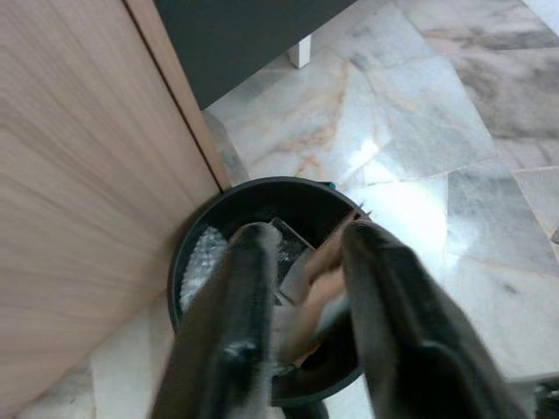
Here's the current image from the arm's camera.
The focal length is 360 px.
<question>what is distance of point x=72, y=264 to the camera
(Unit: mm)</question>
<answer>376 millimeters</answer>
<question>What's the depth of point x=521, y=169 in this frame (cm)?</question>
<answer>78.2 centimeters</answer>
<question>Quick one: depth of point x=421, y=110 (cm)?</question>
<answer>84.0 centimeters</answer>
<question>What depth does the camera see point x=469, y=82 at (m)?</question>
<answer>0.866 meters</answer>
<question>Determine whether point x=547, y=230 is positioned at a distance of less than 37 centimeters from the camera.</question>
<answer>Nope</answer>
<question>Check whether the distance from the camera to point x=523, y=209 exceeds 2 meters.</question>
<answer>Nope</answer>
